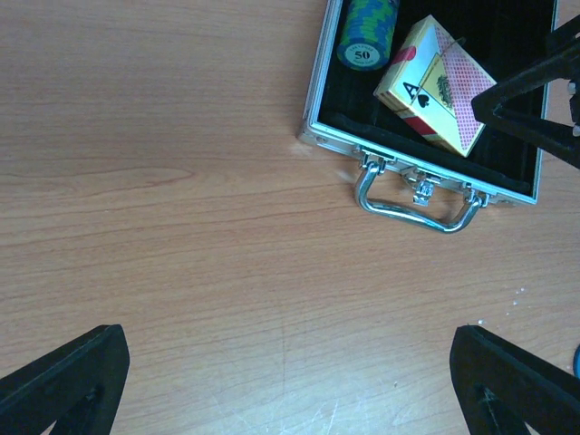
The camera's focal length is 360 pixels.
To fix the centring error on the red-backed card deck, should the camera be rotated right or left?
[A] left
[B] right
B
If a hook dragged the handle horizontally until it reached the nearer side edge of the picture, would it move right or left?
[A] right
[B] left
A
